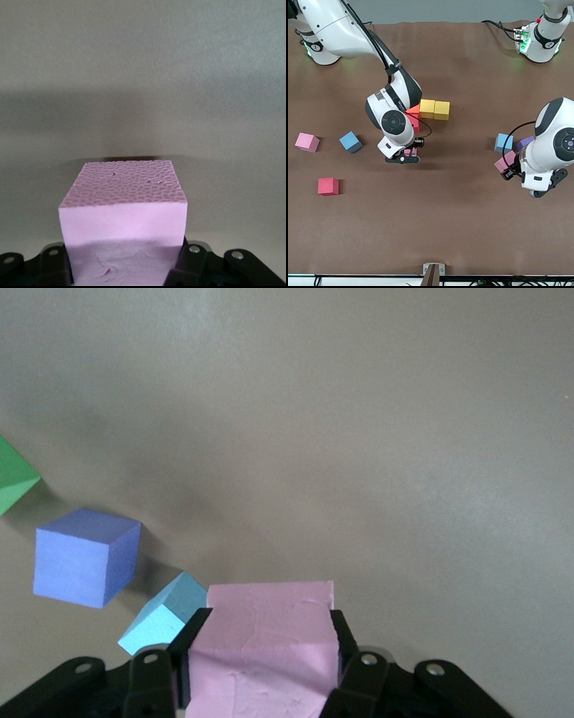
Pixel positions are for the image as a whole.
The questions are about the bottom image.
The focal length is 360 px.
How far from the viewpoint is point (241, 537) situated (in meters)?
0.341

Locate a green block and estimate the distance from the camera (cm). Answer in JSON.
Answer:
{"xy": [9, 473], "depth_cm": 30.6}

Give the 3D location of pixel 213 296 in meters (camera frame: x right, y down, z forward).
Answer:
(-0.059, -0.168, 0.286)

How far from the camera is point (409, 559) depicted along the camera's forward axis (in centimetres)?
34.0

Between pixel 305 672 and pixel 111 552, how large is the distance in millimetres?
223

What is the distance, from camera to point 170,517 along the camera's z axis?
339 mm

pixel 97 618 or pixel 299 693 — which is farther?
pixel 97 618

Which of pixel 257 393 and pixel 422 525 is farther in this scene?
pixel 422 525

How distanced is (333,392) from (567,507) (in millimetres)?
241

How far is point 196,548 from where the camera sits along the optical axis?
34.6 centimetres

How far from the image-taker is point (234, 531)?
0.339 metres

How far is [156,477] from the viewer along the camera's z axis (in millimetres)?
328

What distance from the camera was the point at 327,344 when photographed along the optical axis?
29.3cm

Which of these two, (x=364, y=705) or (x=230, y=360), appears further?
(x=230, y=360)

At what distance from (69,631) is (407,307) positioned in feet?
1.481

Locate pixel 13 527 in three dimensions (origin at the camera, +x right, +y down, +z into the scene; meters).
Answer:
(-0.268, 0.025, 0.348)

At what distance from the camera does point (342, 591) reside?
35.2 cm

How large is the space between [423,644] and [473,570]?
0.093 metres
